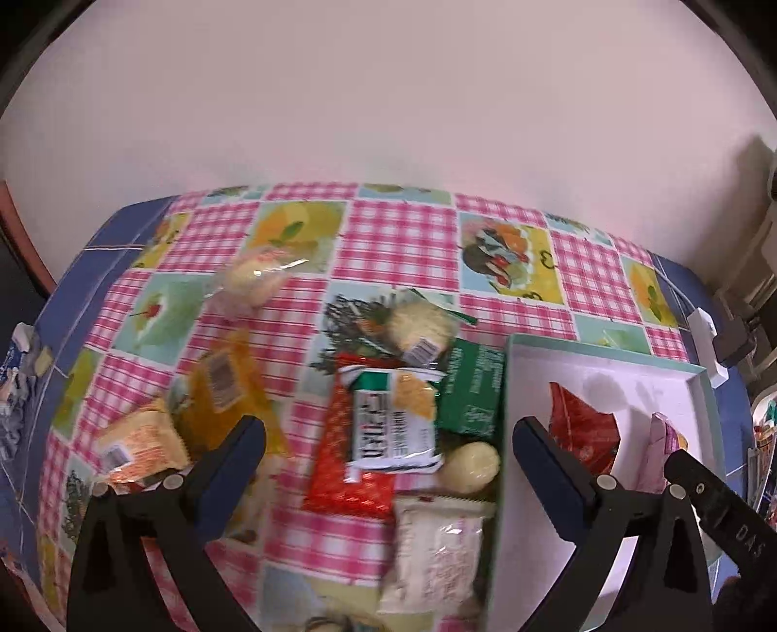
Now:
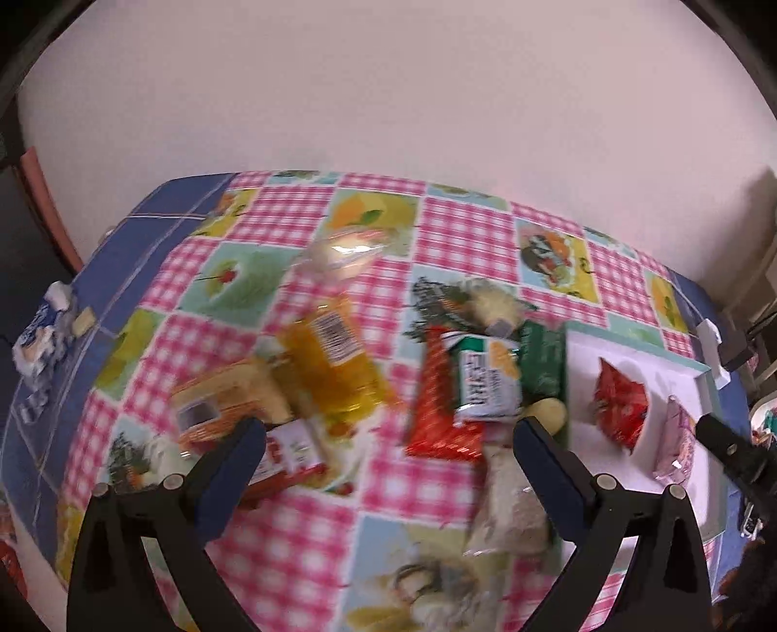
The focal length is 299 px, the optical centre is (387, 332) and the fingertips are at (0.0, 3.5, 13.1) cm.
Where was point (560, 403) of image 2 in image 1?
[490, 449]
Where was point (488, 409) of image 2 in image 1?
[387, 462]
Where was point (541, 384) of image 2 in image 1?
[470, 422]
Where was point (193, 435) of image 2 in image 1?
[118, 476]
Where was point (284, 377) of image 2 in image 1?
[187, 419]
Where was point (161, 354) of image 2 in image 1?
[99, 394]
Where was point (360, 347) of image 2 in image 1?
[243, 391]
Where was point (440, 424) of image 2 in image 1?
[338, 474]
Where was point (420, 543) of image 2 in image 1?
[327, 597]
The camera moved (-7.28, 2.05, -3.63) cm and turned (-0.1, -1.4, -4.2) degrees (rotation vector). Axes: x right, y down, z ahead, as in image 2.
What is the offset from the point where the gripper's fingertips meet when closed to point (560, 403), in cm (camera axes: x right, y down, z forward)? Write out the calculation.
In image 1: (490, 449)
Lens distortion: too large to triangulate
Depth by eye ≈ 20.1 cm
Right of the camera ≈ 13.5 cm
Down from the camera ≈ 5.5 cm
Offset = (right, down, depth) - fingertips = (13.5, 5.5, 20.1) - (0.0, 3.5, 13.1) = (13.5, 2.0, 7.0) cm
Between the fingers? no
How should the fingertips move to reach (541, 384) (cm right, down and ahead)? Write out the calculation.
In image 1: (470, 422)
Lens distortion: too large to triangulate
Depth by eye ≈ 22.1 cm
Right of the camera ≈ 12.7 cm
Down from the camera ≈ 4.3 cm
Offset = (right, down, depth) - fingertips = (12.7, 4.3, 22.1) - (0.0, 3.5, 13.1) = (12.7, 0.8, 9.0) cm
Between the fingers? no
